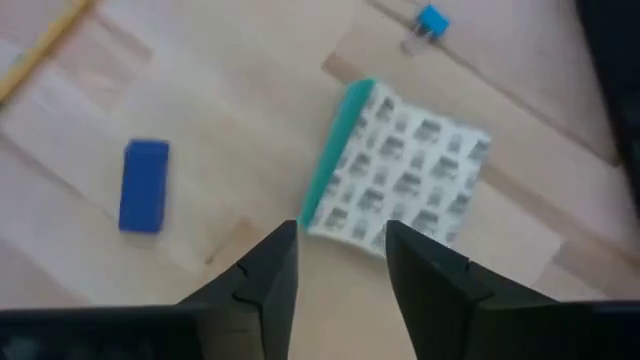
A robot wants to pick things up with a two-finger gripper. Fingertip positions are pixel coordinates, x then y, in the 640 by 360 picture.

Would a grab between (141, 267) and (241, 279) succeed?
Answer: No

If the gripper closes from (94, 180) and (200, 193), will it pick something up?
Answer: Yes

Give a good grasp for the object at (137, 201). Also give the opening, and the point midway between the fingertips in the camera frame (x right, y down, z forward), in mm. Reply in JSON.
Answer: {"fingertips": [[108, 182], [185, 189]], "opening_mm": 44, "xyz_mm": [-93, 4, 177]}

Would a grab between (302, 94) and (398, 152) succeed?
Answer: Yes

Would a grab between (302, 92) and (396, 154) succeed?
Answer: Yes

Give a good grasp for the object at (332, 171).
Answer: [[309, 98], [389, 149]]

